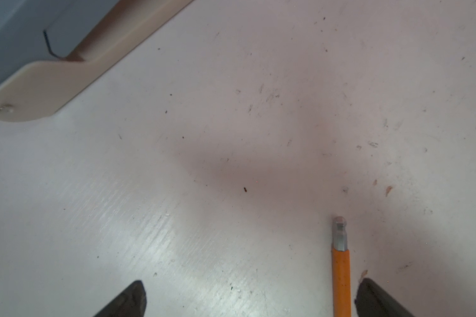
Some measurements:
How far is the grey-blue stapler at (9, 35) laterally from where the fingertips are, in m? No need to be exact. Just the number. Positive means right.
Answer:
-0.10
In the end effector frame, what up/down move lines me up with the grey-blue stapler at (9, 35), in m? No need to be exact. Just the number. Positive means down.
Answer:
-0.10
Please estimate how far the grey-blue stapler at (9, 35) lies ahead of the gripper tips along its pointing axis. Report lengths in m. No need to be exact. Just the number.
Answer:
0.04
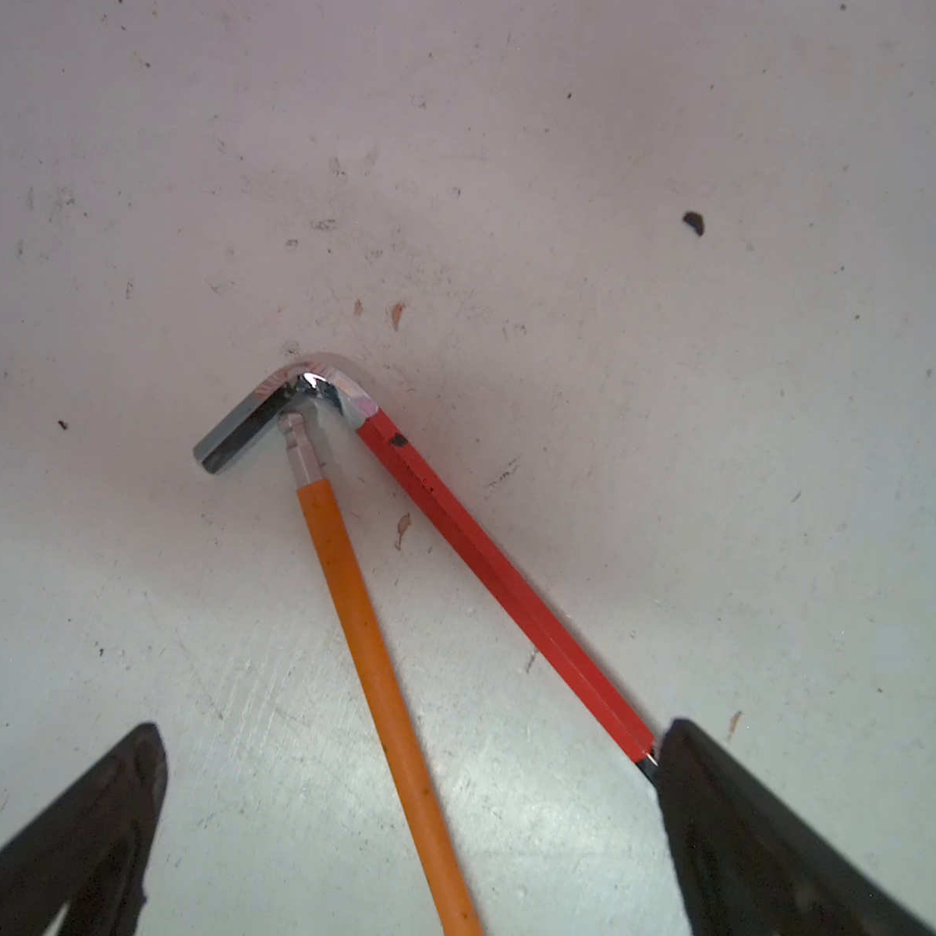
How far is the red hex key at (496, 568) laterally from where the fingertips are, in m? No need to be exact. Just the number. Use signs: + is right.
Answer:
+0.03
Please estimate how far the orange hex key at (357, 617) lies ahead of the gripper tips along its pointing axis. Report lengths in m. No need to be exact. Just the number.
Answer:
0.06
